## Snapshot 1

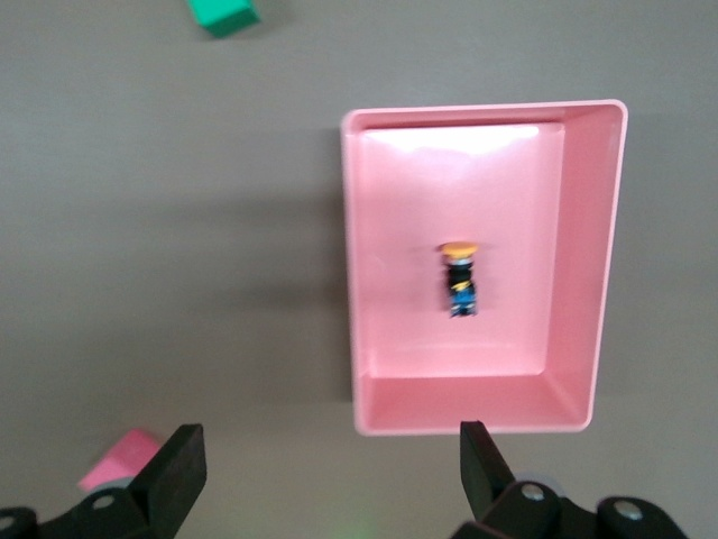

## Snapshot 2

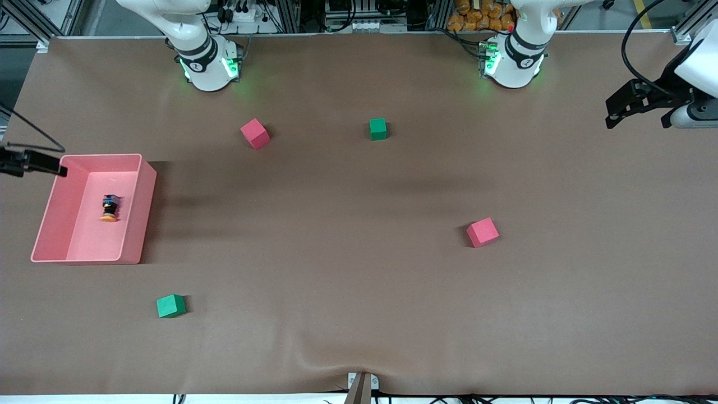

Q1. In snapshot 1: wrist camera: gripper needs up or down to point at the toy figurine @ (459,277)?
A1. Up from the camera's view.

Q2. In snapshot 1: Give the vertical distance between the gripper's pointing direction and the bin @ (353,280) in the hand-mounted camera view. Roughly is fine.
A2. I'd say 21 millimetres up.

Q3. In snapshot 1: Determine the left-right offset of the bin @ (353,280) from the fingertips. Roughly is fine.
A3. Around 6 millimetres to the right.

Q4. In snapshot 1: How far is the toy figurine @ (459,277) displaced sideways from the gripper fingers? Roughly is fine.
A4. My estimate is 121 millimetres to the right.

